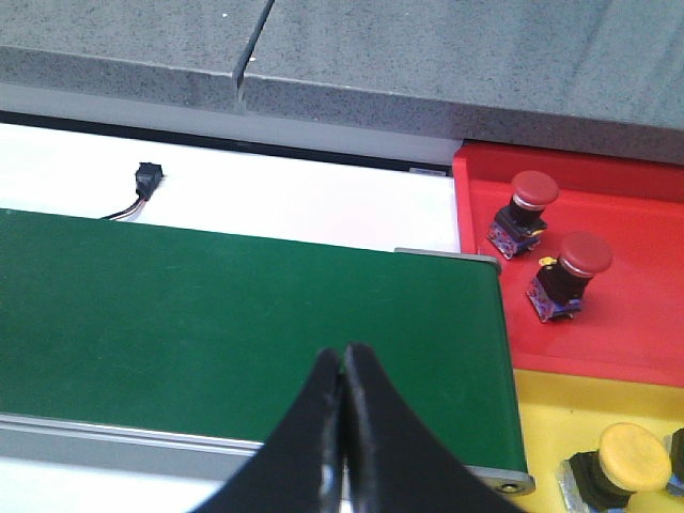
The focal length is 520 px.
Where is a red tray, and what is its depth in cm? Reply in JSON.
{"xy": [625, 336], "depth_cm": 42.8}
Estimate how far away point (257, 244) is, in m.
0.382
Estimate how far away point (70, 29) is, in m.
0.513
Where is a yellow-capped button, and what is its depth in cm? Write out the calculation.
Location: (633, 456)
Edge pixels: (635, 424), (635, 491)
Apparent span = 491 − 424 = 67 px
True span ≈ 3.6 cm
Depth = focal length × true span / apparent span = 520 × 3.6 / 67 = 27.9 cm
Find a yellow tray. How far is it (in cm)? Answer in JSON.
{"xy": [566, 410], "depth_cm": 38.4}
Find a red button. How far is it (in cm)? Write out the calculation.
Location: (535, 187)
Edge pixels: (513, 178), (557, 197)
Apparent span = √((557 − 513)² + (197 − 178)²) = 48 px
True span ≈ 3.8 cm
Depth = focal length × true span / apparent span = 520 × 3.8 / 48 = 41.2 cm
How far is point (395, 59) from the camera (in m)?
0.523
